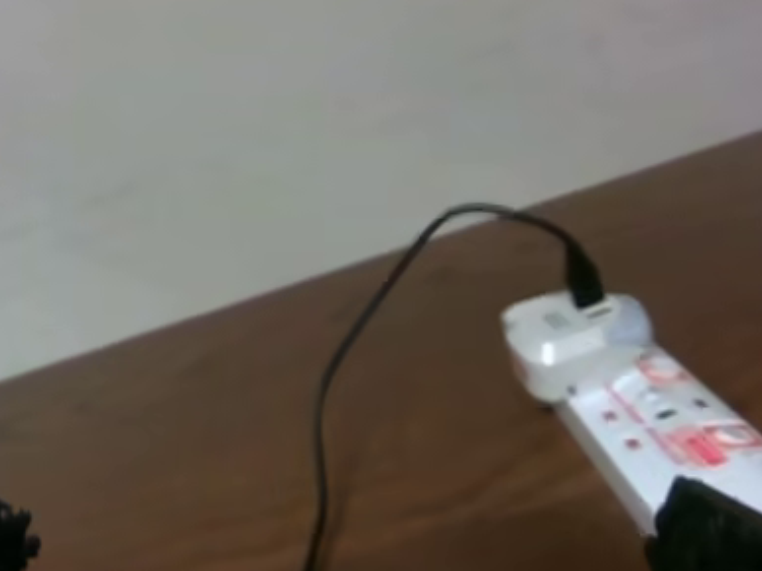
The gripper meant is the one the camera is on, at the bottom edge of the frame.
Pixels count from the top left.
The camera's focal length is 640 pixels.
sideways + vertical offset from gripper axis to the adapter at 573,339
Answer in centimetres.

right by 12.9, then down by 7.4

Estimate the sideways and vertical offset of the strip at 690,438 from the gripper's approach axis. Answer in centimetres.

right by 16.6, then down by 9.7

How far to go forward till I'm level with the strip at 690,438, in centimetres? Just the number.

16.8

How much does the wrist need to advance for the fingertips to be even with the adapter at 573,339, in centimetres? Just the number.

22.1

